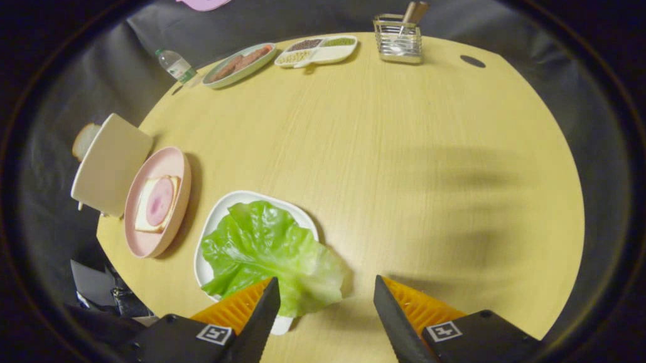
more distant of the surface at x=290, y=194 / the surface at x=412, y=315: surface at x=290, y=194
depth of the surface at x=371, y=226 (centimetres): 18.9
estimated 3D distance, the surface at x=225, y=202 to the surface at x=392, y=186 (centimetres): 18.3
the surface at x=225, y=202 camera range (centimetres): 21.4
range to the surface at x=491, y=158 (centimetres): 19.0
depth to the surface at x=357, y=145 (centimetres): 23.3
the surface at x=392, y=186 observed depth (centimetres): 20.3
